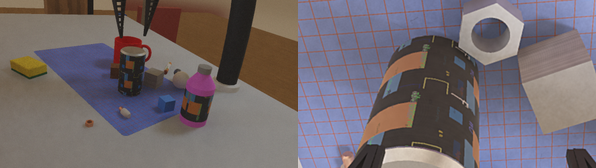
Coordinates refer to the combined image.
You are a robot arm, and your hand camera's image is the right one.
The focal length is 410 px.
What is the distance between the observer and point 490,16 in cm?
25.5

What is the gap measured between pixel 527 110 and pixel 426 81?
0.113 metres

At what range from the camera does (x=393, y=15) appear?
0.924 feet

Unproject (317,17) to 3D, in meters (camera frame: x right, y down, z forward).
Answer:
(-0.089, -0.045, 0.286)

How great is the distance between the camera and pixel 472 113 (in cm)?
23.5

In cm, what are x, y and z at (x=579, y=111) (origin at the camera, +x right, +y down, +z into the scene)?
(8.5, 1.8, 26.3)

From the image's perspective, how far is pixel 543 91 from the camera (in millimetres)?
256

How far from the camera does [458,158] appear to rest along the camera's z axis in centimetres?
19.3

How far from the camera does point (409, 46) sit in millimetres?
276

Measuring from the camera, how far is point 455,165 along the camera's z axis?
7.51 inches

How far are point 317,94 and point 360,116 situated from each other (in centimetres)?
3.6

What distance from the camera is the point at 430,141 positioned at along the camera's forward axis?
0.633 ft
